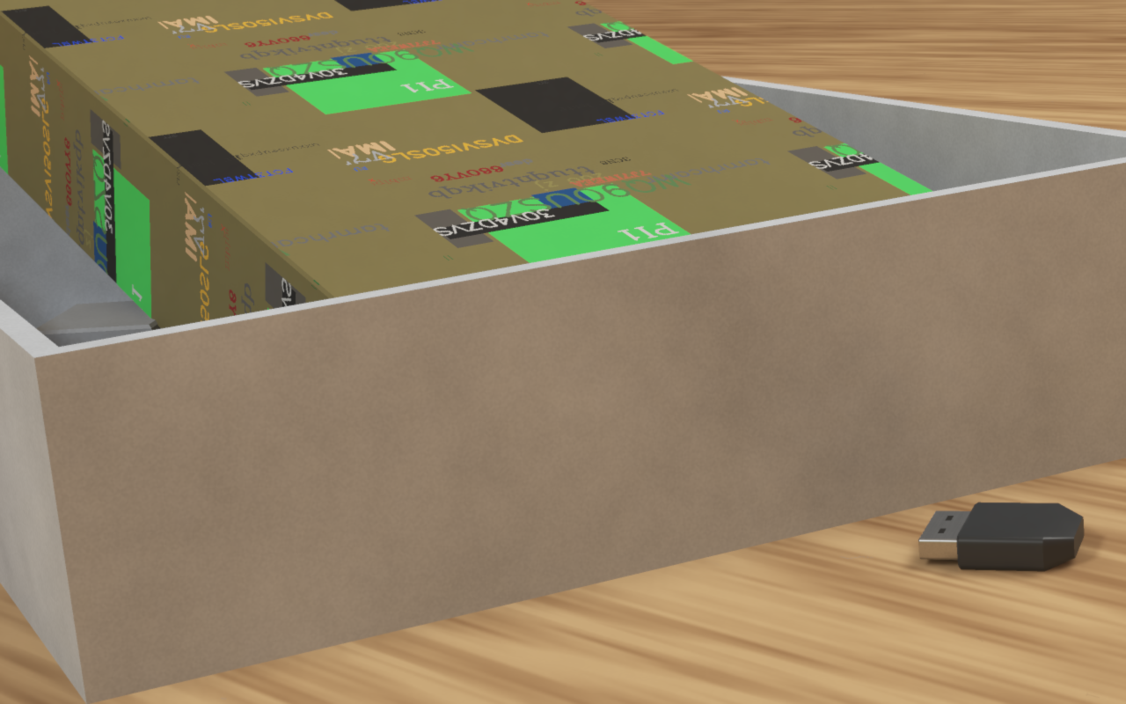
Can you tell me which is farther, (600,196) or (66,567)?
(600,196)

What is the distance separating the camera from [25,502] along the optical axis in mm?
513

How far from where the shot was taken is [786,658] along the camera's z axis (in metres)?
0.472

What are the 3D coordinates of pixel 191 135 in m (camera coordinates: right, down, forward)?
(-0.105, -0.061, 0.652)

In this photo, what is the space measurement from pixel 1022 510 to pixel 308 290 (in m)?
0.181

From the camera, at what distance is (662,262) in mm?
522

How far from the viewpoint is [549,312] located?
51.3 centimetres

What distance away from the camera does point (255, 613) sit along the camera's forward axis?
0.497 metres

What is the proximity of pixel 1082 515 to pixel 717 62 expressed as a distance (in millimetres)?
1020

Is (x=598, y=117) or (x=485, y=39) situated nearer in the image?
(x=598, y=117)

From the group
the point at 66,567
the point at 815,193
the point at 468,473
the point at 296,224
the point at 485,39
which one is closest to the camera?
the point at 66,567

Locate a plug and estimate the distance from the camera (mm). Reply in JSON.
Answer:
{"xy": [1004, 536], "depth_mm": 509}

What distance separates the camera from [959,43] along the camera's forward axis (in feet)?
4.960

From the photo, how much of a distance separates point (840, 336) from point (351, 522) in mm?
126

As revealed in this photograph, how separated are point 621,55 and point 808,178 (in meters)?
0.110

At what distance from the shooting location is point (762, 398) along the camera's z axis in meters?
0.539

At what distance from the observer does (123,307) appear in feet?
2.267

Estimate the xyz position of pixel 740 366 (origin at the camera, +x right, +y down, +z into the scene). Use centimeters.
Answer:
(4.1, 0.3, 53.5)
